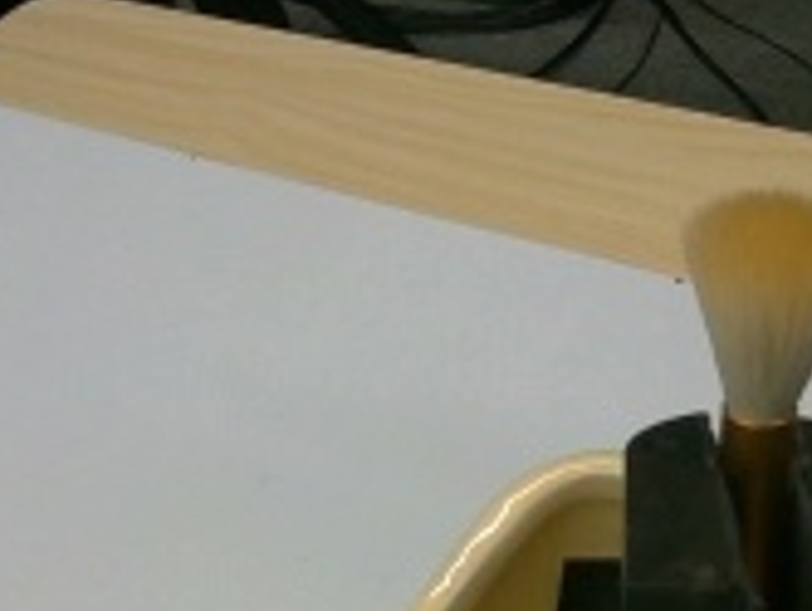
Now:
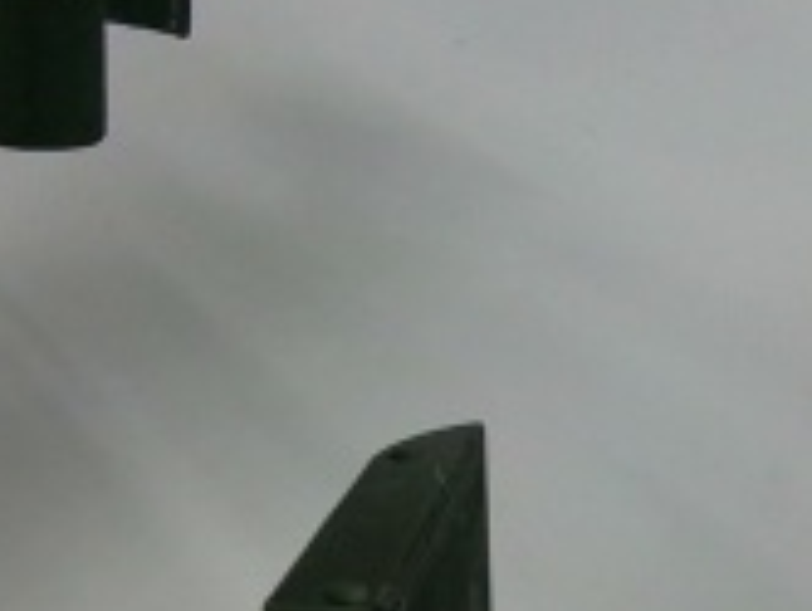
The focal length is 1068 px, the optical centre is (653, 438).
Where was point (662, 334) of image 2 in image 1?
out of view
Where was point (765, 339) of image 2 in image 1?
out of view
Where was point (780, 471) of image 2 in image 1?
out of view
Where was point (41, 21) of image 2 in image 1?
moved
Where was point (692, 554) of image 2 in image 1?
out of view
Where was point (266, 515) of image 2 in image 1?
out of view
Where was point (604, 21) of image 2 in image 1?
out of view
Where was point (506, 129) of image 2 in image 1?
out of view
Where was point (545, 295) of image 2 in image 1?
out of view
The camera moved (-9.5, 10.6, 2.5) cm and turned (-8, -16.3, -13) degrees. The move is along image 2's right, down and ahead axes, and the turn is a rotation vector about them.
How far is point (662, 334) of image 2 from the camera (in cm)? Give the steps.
In image 1: out of view, so can't triangulate
Depth ~ 22.3 cm
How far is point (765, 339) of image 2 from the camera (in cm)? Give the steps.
In image 1: out of view, so can't triangulate
Depth ~ 21.7 cm
